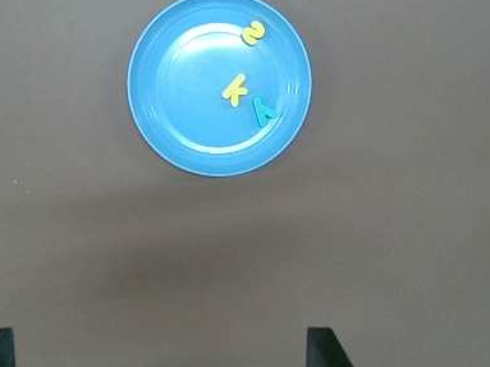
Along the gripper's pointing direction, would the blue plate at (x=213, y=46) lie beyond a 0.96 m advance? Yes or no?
No
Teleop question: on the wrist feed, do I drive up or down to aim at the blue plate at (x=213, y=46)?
Up
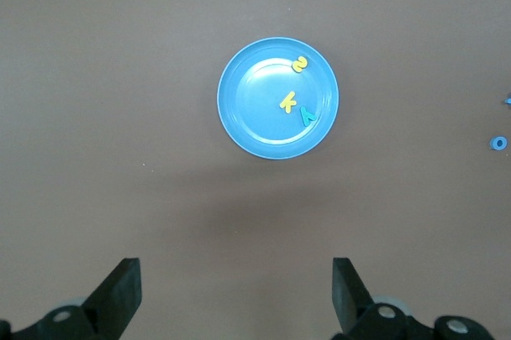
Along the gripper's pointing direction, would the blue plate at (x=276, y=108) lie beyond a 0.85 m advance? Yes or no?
No
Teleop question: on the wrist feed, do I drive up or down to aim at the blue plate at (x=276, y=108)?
Up
